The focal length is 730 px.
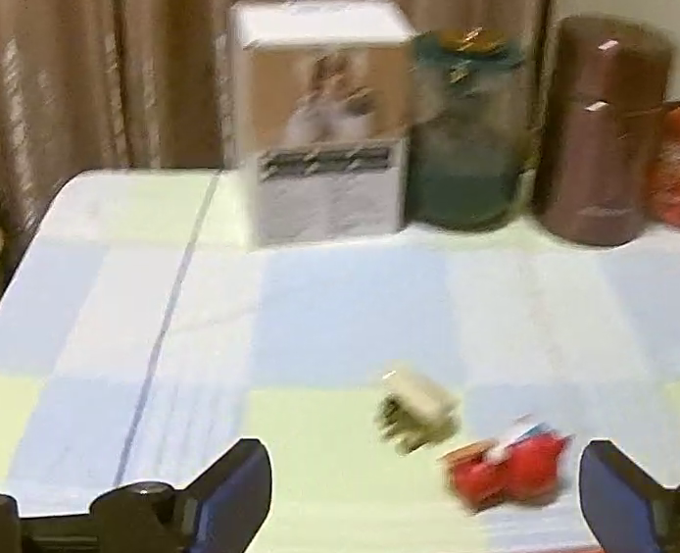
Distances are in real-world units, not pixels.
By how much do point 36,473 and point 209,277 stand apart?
227 mm

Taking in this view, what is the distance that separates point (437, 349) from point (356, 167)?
17.3 centimetres

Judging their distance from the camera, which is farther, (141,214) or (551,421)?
(141,214)

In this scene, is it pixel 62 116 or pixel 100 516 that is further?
pixel 62 116

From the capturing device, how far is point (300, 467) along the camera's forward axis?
1.428 ft

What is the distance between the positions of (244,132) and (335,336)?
0.579ft

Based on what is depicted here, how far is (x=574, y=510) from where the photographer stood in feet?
1.328

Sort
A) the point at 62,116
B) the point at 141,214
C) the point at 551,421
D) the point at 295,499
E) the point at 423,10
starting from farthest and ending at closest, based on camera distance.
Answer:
the point at 62,116 > the point at 423,10 > the point at 141,214 > the point at 551,421 > the point at 295,499

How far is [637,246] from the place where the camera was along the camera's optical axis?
0.642 metres

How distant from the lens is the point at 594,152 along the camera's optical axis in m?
0.597

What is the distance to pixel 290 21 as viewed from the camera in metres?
0.566

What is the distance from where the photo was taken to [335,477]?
0.429m

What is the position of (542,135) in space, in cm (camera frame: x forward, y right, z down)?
(63.8, 18.2, -12.9)

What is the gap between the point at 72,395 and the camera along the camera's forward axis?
1.564 ft

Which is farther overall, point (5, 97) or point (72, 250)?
point (5, 97)

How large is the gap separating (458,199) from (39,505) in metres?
0.424

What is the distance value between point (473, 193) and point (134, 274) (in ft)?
0.983

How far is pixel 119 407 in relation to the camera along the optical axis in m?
0.471

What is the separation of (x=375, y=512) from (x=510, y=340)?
0.189m

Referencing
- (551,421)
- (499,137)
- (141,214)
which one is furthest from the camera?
(141,214)

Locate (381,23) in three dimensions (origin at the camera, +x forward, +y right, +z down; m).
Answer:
(0.572, 0.031, -0.206)

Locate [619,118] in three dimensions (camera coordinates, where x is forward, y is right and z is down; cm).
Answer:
(57.8, 23.5, -13.5)

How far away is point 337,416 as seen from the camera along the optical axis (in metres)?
0.472
